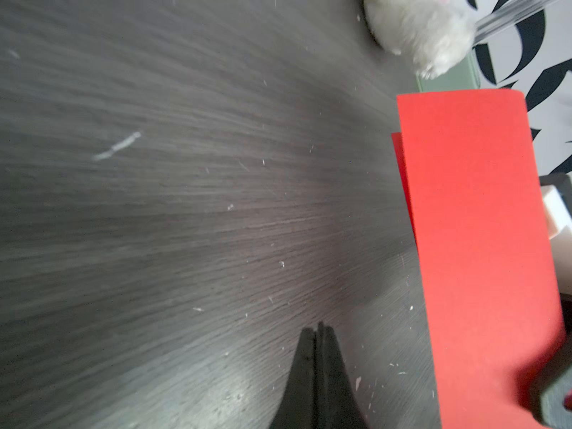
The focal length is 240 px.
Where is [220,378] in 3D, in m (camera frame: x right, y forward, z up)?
(-0.034, 0.138, -0.083)

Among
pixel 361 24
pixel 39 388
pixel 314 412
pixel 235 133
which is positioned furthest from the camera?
pixel 361 24

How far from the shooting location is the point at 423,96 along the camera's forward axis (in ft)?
0.39

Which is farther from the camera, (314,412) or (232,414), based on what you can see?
(232,414)

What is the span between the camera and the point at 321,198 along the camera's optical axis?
0.21 metres

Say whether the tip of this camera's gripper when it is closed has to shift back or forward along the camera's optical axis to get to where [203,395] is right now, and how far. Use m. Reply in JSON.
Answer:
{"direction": "forward", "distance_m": 0.036}

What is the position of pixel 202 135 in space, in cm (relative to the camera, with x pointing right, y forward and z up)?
(-4.9, 15.0, 4.5)

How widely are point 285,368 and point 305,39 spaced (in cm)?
27.0

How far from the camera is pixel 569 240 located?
0.13 meters

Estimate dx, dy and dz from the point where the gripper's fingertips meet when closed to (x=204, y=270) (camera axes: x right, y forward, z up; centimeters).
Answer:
(-5.6, 4.4, 1.9)

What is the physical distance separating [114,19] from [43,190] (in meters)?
0.09

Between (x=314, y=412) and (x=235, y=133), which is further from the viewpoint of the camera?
(x=235, y=133)

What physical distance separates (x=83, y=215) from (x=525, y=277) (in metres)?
0.20

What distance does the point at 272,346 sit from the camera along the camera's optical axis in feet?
0.53

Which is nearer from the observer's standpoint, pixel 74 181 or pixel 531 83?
pixel 74 181

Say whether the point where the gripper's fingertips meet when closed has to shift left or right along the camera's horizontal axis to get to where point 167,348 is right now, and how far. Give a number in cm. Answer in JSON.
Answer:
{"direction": "left", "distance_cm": 6.7}

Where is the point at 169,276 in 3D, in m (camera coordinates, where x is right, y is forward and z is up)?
(-0.057, 0.129, -0.029)

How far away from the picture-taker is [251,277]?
15.8 cm

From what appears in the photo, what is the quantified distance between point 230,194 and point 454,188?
12.6 cm

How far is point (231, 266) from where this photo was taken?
0.495 feet

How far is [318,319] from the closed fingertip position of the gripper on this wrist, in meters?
0.10

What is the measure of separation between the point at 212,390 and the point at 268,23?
9.81 inches

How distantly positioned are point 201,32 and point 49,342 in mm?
169

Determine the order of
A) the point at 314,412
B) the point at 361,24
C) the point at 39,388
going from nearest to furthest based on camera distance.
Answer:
the point at 314,412 < the point at 39,388 < the point at 361,24

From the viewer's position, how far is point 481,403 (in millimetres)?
108

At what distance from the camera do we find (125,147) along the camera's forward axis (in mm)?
124

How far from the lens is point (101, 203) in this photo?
116 mm
